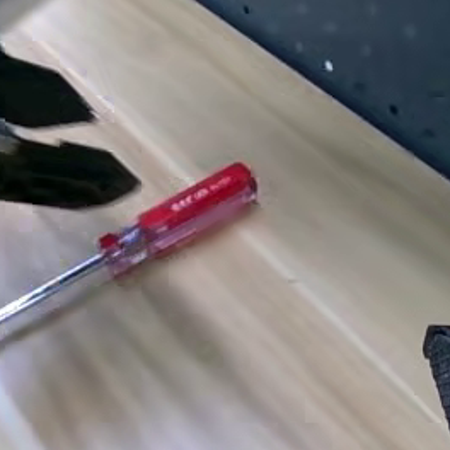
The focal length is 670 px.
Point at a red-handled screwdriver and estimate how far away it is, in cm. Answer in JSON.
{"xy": [212, 201], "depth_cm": 32.6}
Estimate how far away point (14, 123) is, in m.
0.254
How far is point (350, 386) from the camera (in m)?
0.277
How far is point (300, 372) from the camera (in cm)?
28.5
